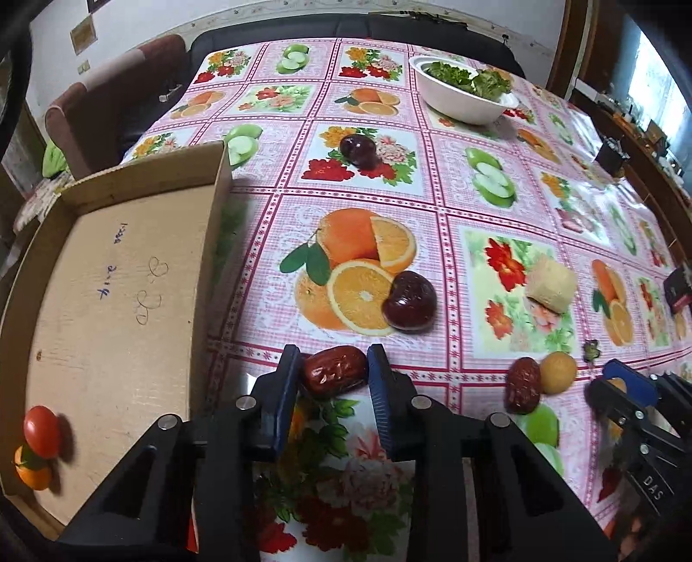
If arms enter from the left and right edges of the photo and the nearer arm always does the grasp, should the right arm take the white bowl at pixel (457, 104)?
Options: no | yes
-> yes
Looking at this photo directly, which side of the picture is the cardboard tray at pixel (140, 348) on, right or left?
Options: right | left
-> left
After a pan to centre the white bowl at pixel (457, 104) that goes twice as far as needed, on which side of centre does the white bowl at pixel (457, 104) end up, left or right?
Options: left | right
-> left
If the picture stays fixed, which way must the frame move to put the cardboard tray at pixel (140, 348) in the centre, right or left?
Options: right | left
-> left
